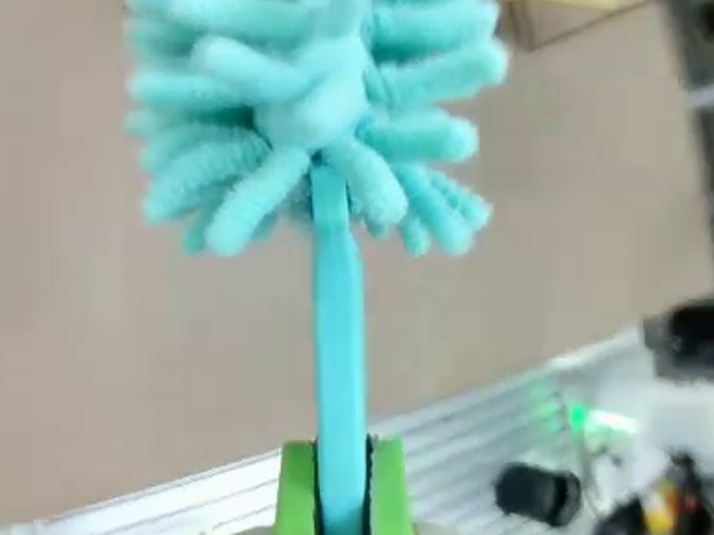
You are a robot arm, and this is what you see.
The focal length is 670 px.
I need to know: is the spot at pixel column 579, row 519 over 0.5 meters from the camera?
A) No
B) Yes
B) Yes
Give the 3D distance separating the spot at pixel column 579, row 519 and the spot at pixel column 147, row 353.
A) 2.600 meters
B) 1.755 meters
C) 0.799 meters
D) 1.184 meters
C) 0.799 meters
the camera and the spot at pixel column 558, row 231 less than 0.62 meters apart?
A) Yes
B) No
B) No
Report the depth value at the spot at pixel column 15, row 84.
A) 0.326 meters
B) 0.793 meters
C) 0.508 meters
C) 0.508 meters
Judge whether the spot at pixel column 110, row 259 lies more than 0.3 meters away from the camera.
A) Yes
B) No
A) Yes
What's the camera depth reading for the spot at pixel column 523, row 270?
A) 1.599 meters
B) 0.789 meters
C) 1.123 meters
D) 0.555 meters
B) 0.789 meters
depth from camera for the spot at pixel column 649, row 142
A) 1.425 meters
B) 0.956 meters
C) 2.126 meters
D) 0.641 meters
B) 0.956 meters
